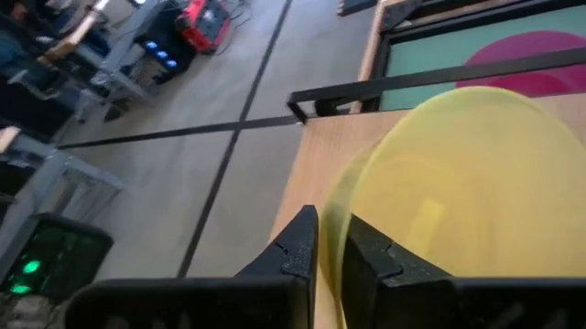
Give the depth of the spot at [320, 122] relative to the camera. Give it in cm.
About 25.3 cm
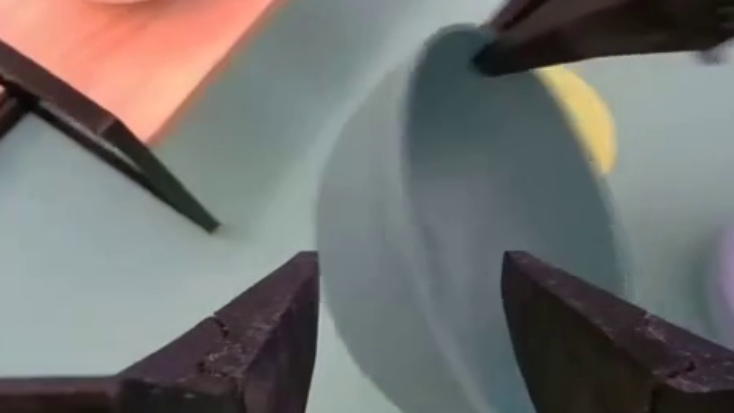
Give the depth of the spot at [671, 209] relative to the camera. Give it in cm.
About 41.8 cm
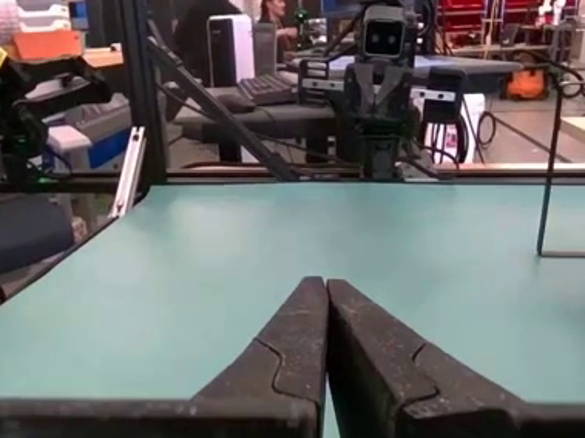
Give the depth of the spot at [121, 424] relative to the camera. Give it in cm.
About 3.5 cm
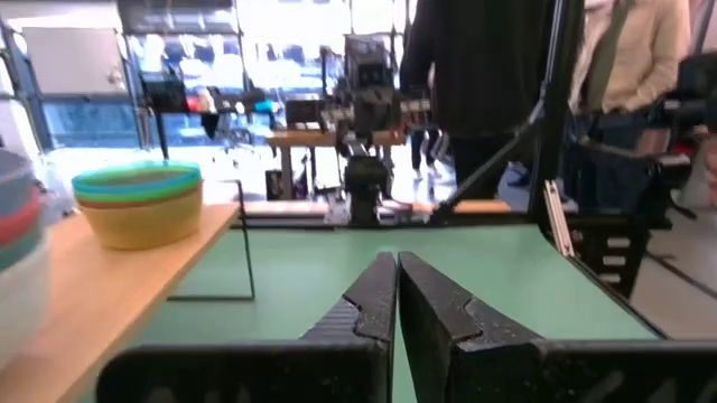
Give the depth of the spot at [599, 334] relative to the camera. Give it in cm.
About 45.0 cm
